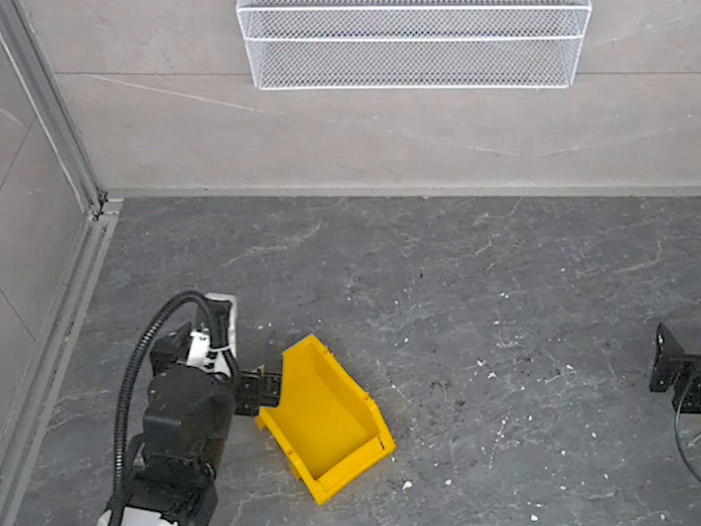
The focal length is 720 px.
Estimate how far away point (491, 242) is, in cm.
117.2
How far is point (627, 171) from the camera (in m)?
1.242
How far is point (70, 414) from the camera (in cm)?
97.4
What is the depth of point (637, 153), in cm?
121.7
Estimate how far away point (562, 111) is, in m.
1.153
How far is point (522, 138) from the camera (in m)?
1.193
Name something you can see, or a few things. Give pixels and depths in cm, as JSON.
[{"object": "white wire mesh basket", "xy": [296, 33], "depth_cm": 90.4}]
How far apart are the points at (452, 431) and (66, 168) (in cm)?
76.1
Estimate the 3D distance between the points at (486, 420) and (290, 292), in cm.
35.7
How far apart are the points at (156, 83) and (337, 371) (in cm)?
53.7
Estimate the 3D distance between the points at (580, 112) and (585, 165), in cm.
10.7
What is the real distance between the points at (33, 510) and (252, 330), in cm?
35.7
